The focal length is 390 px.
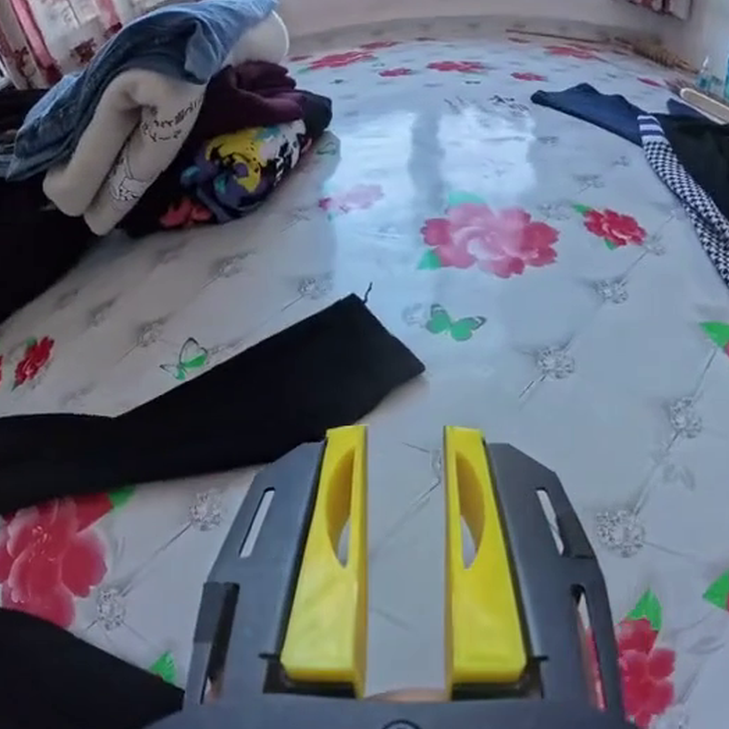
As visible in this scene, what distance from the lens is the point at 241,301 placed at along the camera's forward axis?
44.5 centimetres

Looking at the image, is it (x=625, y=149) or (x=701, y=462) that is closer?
(x=701, y=462)

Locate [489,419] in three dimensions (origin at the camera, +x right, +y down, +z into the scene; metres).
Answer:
(0.102, 0.043, 0.308)

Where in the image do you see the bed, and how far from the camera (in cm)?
[582,411], 30.0 cm

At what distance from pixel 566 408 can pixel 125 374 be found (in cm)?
46.5

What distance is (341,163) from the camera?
2.019ft

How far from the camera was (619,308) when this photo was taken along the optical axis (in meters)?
0.362

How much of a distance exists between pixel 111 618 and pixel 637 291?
2.021 feet

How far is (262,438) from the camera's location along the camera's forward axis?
328mm

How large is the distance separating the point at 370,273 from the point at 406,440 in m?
0.207

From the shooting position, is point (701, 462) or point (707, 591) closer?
point (707, 591)

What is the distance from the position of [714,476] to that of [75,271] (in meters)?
0.942

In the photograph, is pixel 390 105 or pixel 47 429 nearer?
pixel 47 429

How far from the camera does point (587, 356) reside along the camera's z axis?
33.1 centimetres

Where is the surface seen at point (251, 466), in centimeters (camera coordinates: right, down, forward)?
(-9.7, 8.4, 31.6)

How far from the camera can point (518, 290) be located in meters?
0.391

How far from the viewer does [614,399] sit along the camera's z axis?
301mm

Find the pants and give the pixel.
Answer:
[135, 426]

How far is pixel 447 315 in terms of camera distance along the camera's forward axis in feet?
1.255
